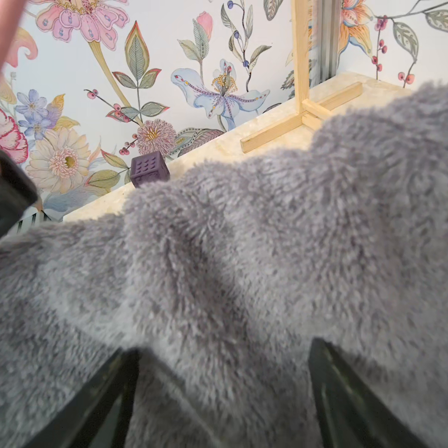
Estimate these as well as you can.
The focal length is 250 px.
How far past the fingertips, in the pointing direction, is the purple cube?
35.7 cm
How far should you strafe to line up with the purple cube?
left by 13.4 cm
